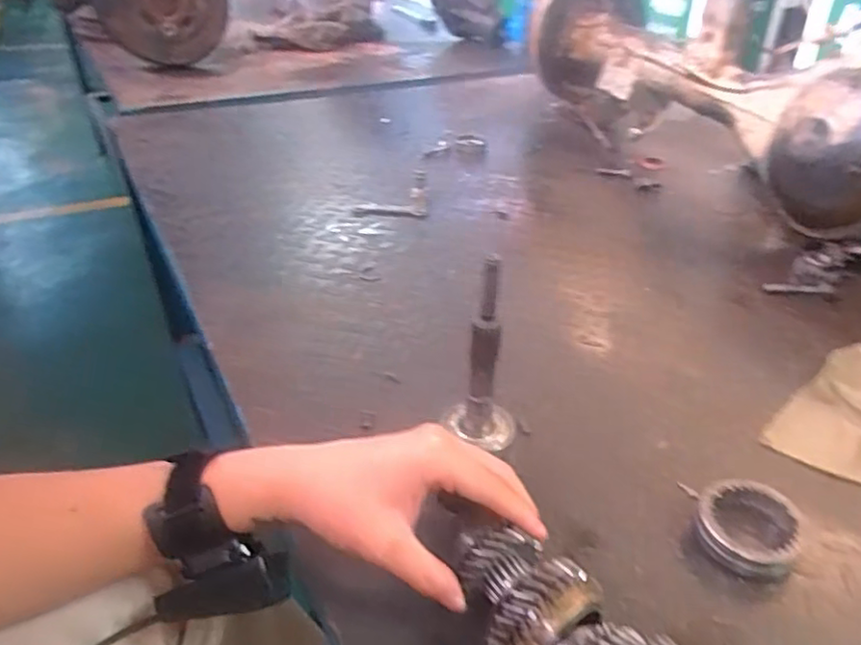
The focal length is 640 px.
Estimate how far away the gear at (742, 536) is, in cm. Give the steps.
Opposite edges: (694, 527), (801, 527)
True size ≈ 7.3 cm
Size in the image = 801 − 694 = 107 px
Distance from the camera = focal length × true size / size in the image = 640 × 7.3 / 107 = 43.7 cm
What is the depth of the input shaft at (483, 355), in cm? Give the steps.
Opposite edges: (500, 260), (454, 433)
True size ≈ 11.7 cm
Size in the image = √((500 − 454)² + (433 − 260)²) = 179 px
Distance from the camera = focal length × true size / size in the image = 640 × 11.7 / 179 = 41.8 cm
